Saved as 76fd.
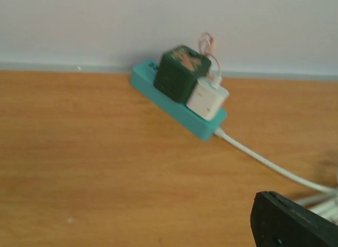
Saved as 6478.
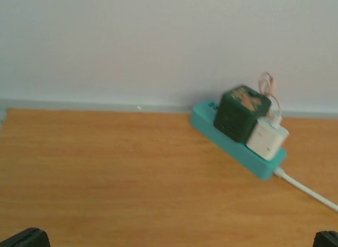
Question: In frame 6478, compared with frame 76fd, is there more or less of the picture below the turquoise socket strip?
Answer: less

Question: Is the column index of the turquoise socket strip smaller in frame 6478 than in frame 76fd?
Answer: no

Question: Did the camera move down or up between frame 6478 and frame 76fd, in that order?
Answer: down

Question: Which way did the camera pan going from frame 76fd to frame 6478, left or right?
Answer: left

